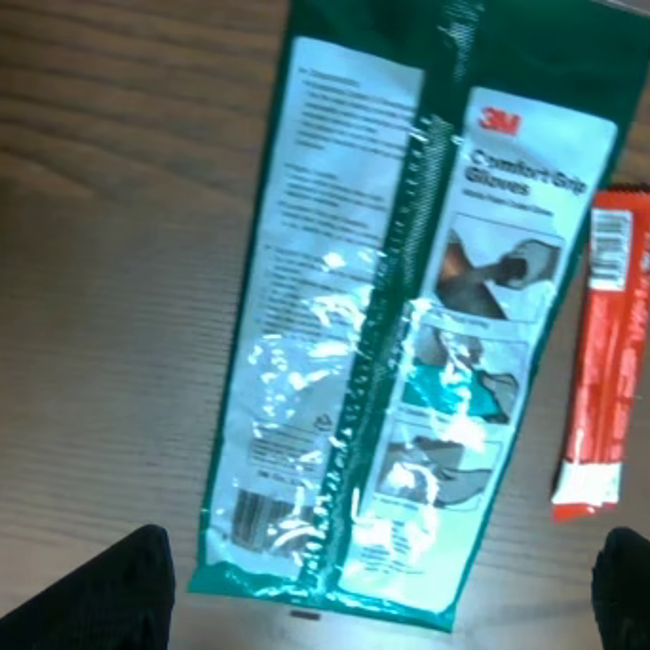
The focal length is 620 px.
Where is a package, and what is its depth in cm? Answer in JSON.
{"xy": [457, 101], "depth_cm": 23.5}
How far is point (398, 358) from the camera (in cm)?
26.7
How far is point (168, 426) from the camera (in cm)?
29.4
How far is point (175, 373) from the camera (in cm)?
28.4
